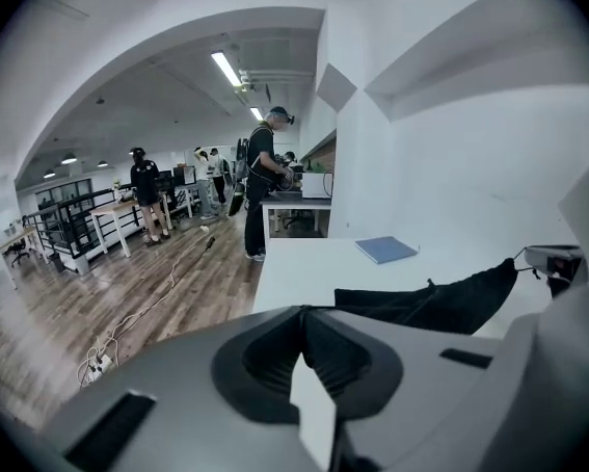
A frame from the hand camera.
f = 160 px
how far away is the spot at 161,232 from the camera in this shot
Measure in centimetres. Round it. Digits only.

232

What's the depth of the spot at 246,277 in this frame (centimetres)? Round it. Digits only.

150

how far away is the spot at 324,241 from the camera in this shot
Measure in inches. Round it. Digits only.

24

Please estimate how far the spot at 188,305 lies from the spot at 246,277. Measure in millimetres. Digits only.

590

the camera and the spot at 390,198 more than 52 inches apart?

nope

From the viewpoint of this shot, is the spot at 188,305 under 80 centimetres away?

nope

